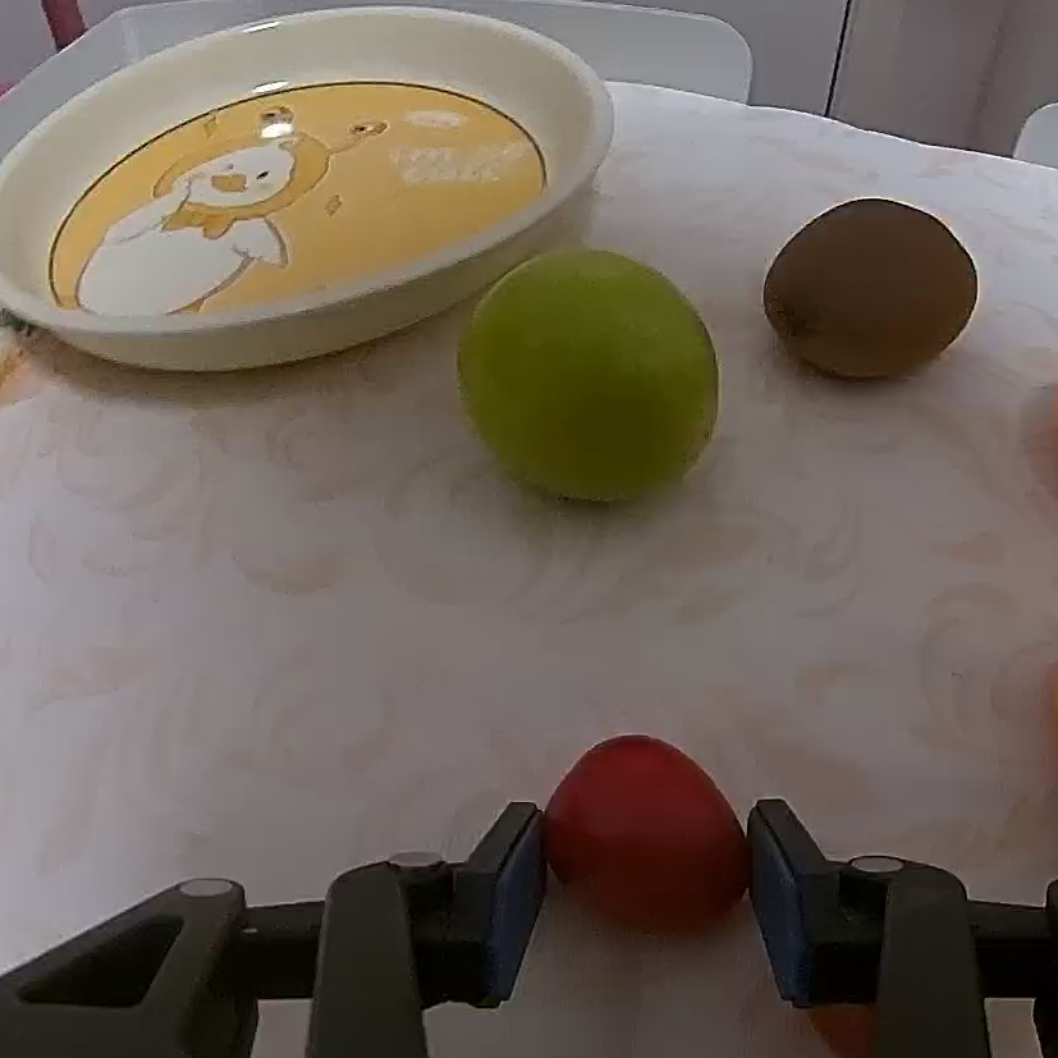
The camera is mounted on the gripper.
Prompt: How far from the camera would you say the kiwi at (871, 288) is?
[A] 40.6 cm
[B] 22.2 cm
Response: [B] 22.2 cm

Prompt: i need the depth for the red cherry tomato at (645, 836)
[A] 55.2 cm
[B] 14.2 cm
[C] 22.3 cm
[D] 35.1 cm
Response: [B] 14.2 cm

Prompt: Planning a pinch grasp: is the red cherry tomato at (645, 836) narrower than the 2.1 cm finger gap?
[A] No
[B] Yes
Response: [A] No

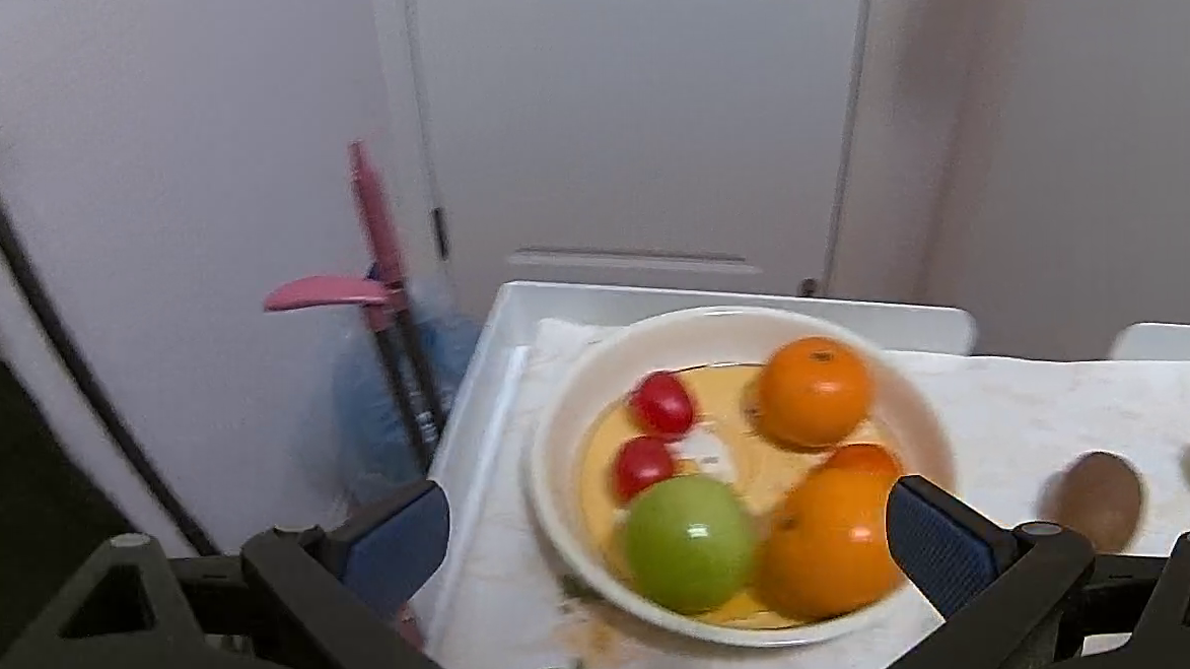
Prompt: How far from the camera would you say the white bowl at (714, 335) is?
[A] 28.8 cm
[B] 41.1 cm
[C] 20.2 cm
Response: [B] 41.1 cm

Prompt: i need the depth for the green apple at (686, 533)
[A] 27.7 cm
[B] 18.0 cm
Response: [A] 27.7 cm

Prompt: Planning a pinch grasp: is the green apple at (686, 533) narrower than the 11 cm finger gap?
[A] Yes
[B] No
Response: [A] Yes

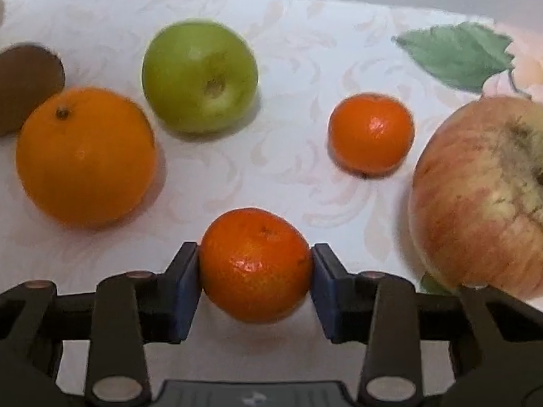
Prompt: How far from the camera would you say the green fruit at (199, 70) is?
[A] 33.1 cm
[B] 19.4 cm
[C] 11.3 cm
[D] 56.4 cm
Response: [B] 19.4 cm

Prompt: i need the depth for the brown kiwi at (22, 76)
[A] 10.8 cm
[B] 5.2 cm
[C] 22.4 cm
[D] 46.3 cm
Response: [C] 22.4 cm

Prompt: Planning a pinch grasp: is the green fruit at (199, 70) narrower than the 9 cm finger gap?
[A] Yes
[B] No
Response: [A] Yes

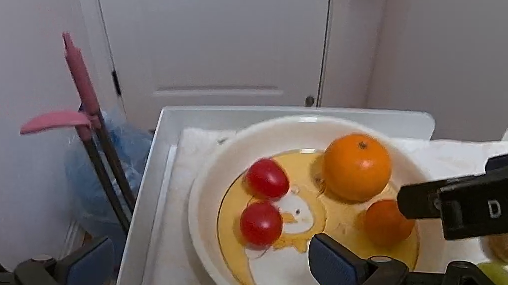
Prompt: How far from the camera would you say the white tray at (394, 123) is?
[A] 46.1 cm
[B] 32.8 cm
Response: [B] 32.8 cm

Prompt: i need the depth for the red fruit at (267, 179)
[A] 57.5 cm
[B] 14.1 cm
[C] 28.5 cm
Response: [C] 28.5 cm

